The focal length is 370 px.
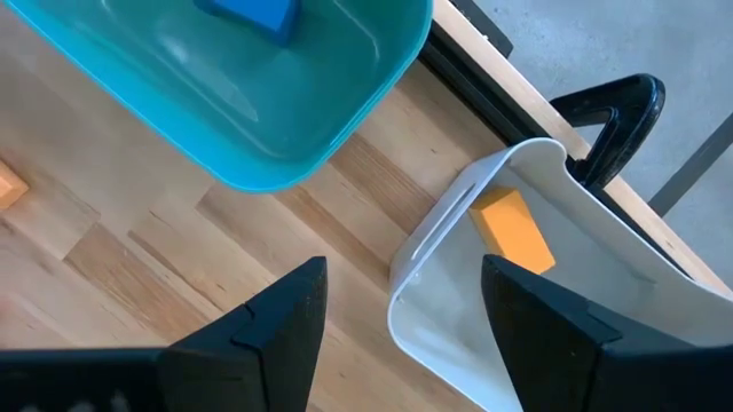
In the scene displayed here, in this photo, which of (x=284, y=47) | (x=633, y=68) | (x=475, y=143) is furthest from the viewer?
(x=633, y=68)

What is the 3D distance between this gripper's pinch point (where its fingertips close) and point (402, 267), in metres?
0.123

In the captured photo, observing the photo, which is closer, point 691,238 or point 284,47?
point 284,47

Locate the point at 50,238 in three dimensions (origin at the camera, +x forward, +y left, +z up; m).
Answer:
(0.260, 0.229, -0.022)

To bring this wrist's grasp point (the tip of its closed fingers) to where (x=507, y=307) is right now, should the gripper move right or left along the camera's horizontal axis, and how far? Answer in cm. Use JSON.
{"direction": "right", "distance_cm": 2.2}

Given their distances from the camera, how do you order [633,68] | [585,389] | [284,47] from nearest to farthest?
[585,389] < [284,47] < [633,68]

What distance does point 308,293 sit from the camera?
8.3 cm

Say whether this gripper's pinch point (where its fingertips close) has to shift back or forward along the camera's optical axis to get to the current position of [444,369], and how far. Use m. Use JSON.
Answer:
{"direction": "forward", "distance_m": 0.114}

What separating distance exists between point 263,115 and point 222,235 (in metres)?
0.092

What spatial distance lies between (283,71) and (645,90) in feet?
0.799

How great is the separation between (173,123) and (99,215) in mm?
115

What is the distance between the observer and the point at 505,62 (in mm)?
263

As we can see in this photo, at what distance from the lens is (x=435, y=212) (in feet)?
0.831

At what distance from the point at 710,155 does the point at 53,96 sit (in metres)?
1.652

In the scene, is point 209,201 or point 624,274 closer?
point 209,201

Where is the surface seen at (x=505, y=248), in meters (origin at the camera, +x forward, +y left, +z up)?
(0.251, -0.089, -0.028)

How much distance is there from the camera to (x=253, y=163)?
0.240 metres

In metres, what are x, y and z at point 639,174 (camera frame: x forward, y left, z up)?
(1.203, -0.868, 0.107)

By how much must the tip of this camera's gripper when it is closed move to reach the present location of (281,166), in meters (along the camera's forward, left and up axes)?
(0.141, 0.073, 0.046)

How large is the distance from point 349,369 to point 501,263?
22.6cm

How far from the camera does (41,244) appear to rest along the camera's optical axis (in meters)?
0.260

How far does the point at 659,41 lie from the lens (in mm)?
1154

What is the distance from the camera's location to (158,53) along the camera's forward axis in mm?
249

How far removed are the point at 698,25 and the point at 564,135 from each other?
1.351m

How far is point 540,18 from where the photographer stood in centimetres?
111.5

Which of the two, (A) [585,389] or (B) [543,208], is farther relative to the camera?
(B) [543,208]

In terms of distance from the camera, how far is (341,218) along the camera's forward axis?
27.7cm
